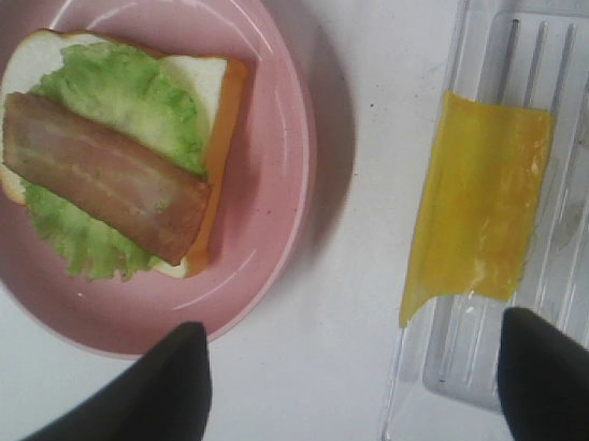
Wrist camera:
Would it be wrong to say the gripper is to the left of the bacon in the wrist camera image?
yes
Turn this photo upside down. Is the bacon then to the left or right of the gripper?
right
